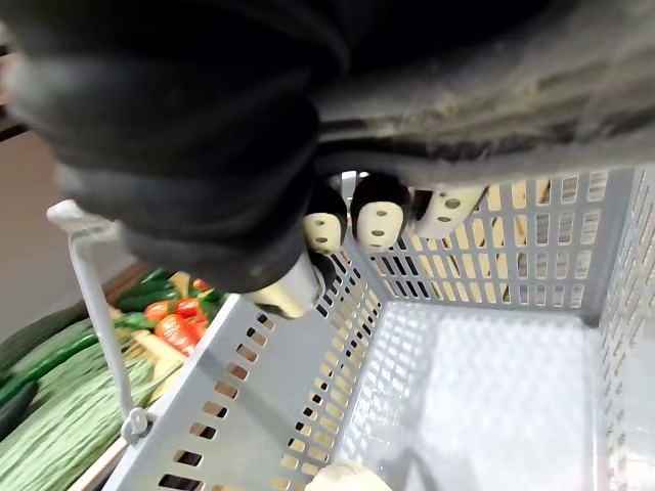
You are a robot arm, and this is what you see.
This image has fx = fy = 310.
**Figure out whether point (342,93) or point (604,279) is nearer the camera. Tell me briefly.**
Looking at point (604,279) and point (342,93), the camera sits closer to point (342,93).

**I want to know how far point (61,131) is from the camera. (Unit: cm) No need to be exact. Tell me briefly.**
The camera sees point (61,131) at a depth of 5 centimetres.

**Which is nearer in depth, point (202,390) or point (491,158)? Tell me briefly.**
Of point (491,158) and point (202,390), the one nearer the lens is point (491,158).

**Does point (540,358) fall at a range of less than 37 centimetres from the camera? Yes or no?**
Yes.

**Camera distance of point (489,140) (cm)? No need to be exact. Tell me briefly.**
The z-distance from the camera to point (489,140) is 6 centimetres.

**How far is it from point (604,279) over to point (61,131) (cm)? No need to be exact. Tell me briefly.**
The distance separating point (604,279) and point (61,131) is roughly 33 centimetres.

